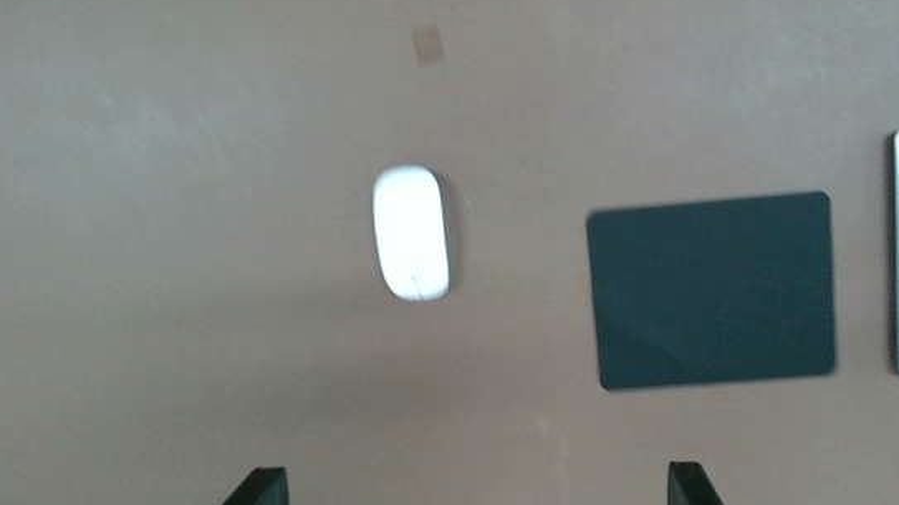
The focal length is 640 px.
| gripper move to the white mouse near (408, 197) (L/R, U/D, F/B) (m; count left and down and forward as positive) | 0.089, -0.059, 0.398 |
